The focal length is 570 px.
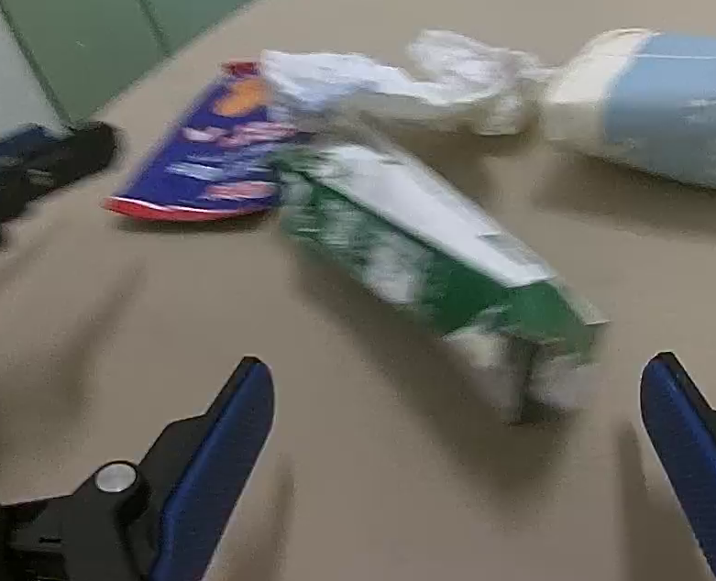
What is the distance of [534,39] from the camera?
0.260 m

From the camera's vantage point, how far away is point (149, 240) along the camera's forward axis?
9.87 inches

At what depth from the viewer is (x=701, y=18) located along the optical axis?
0.748 ft

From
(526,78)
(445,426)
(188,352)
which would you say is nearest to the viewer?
(445,426)

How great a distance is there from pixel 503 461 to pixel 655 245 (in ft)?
0.277

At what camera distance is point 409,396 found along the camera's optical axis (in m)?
0.158

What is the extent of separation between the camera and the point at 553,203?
0.186 metres

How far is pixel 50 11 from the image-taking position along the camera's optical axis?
131.4 cm

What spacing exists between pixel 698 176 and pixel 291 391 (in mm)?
142

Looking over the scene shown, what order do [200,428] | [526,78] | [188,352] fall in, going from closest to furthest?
[200,428], [526,78], [188,352]

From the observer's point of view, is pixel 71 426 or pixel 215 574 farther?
pixel 71 426

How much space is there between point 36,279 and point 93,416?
0.377 feet

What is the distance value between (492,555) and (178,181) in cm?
21.5

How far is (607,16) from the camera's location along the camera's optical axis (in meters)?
0.255

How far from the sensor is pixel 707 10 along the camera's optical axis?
0.232 m

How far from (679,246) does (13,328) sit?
292 millimetres

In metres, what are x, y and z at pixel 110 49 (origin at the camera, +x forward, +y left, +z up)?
(1.448, 0.765, 0.672)

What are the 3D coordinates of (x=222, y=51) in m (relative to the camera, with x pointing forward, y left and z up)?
(0.382, 0.106, 0.171)

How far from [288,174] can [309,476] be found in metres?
0.093

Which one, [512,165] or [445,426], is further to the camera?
[512,165]

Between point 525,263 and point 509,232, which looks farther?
point 509,232

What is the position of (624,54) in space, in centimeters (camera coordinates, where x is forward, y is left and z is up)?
(15.9, -8.7, 7.7)

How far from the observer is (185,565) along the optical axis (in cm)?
7.4
